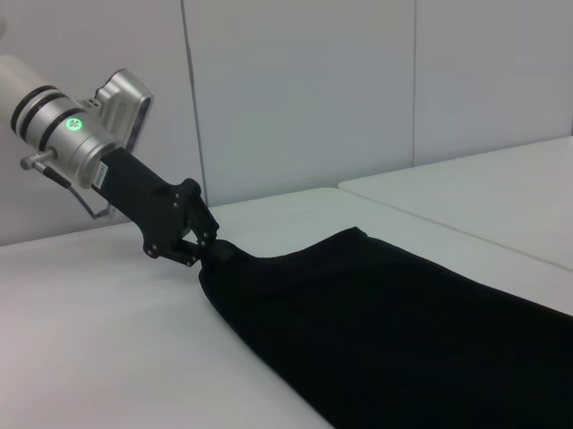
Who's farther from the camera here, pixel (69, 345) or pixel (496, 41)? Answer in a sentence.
Given pixel (69, 345) and pixel (496, 41), the farther one from the lens is pixel (496, 41).
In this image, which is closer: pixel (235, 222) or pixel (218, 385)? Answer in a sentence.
Of the two, pixel (235, 222) and pixel (218, 385), the one nearest the camera is pixel (218, 385).
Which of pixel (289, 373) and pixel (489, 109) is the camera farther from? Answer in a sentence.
Out of pixel (289, 373) and pixel (489, 109), the one further from the camera is pixel (489, 109).
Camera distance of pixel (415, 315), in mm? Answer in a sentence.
Pixel (415, 315) is at a depth of 439 mm.
